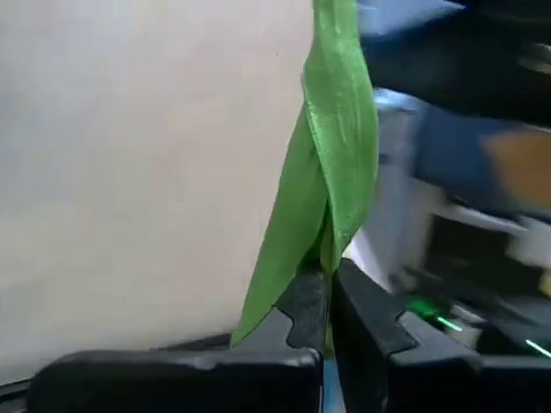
The green leaf near <324, 185> is how far from the camera in cm? Tell me briefly.
The green leaf near <324, 185> lies at roughly 9.8 cm from the camera.
What's the depth to the surface at <333, 243> in cm? Tell me briefly.
The surface at <333, 243> is at a depth of 9.9 cm.
Check the photo: how much farther is the surface at <96, 173> than the surface at <327, 195> in cm? Tell me briefly.
The front-to-back separation from the surface at <327, 195> back to the surface at <96, 173> is 6.6 cm.
What's the 3D distance the green leaf near <324, 185> to the surface at <17, 299> in cm? Tell me briefly.
The distance of the green leaf near <324, 185> from the surface at <17, 299> is about 14.2 cm.
What's the depth to the surface at <35, 282> in cm? Tell me briefly.
Along the camera's viewing axis, the surface at <35, 282> is 15.9 cm out.
